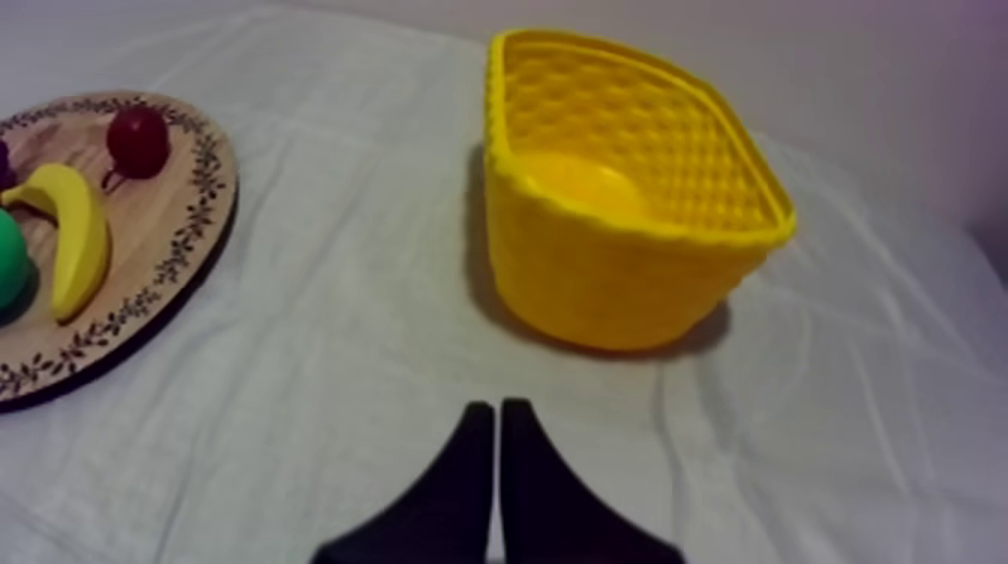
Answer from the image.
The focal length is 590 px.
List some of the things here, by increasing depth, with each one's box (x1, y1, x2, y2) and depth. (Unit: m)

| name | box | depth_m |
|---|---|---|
| yellow toy banana | [0, 164, 110, 322] | 0.271 |
| round wooden tray | [0, 92, 237, 410] | 0.306 |
| red toy cherry | [106, 106, 170, 178] | 0.317 |
| yellow basket | [484, 30, 795, 351] | 0.446 |

